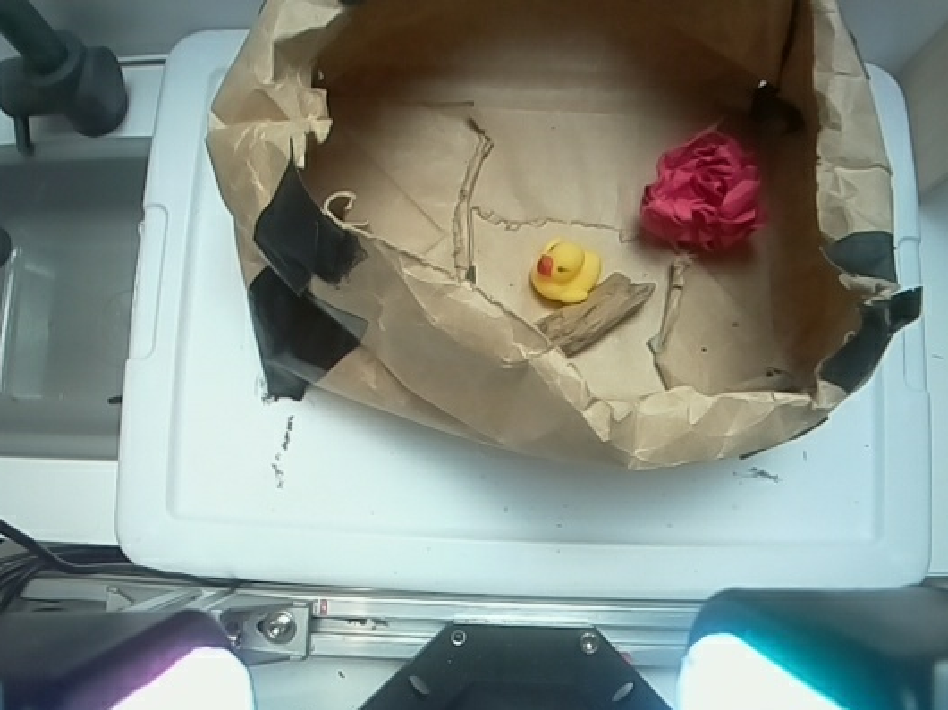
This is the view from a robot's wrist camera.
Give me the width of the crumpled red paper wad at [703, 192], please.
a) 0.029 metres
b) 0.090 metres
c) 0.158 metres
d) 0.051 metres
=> d
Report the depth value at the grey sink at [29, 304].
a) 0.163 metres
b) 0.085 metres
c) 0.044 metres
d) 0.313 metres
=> d
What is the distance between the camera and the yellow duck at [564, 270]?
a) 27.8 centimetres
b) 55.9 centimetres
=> a
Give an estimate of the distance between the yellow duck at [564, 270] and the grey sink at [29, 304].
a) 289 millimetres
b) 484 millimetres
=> a
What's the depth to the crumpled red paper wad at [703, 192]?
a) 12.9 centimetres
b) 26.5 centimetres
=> b
